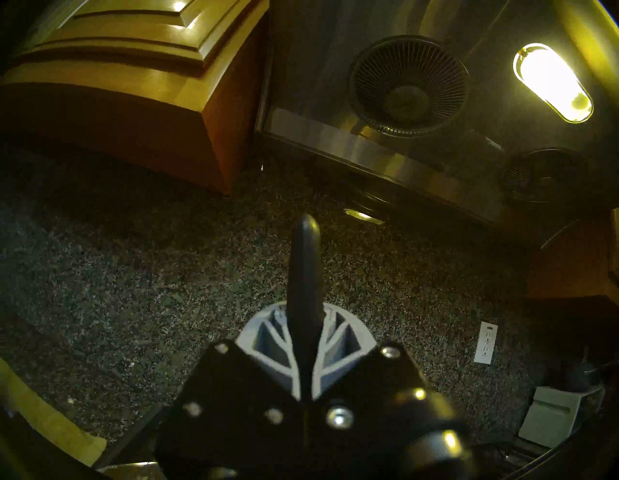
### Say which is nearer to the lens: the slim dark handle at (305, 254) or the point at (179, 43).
slim dark handle at (305, 254)

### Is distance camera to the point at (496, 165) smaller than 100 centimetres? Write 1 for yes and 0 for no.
1

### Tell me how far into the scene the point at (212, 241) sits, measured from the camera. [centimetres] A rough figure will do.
50

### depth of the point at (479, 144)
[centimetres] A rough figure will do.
43

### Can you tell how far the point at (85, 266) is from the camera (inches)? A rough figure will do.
17

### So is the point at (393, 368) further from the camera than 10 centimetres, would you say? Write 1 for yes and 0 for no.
0

